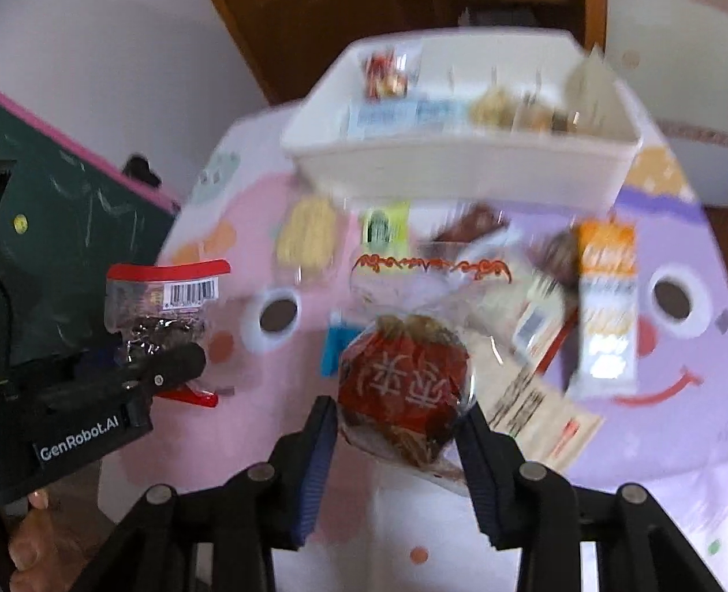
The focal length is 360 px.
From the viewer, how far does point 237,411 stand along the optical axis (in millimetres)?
285

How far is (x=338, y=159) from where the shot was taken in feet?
0.965

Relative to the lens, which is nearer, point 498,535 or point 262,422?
point 498,535

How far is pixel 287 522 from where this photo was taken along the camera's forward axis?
2.47 inches

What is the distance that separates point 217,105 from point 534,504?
1.536 meters

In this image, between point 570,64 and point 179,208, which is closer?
point 570,64

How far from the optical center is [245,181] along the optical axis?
0.452 m

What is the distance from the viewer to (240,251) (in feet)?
1.249

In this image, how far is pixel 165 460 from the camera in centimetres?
28.4

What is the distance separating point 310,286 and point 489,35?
37.3cm

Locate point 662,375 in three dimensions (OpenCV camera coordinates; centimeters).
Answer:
(21.7, 5.6, 18.4)

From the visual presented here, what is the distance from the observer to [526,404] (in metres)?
0.203

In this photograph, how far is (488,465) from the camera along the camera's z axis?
0.247 feet

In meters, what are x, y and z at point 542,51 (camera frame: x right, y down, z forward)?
(0.213, -0.310, 0.320)

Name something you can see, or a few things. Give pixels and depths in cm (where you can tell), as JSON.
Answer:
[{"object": "round pastry", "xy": [406, 394], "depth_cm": 9.8}, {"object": "white bin", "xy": [452, 169], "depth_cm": 27.3}, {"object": "yellow pack", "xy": [308, 238], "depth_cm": 31.2}, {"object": "orange-white packet", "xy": [608, 308], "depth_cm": 19.2}, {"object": "blue pack", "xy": [336, 348]}, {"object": "green pack", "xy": [385, 227], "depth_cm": 30.5}]

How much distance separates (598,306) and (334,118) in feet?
1.126

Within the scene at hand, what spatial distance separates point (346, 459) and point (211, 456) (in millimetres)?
132

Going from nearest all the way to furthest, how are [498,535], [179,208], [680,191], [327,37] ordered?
1. [498,535]
2. [680,191]
3. [179,208]
4. [327,37]
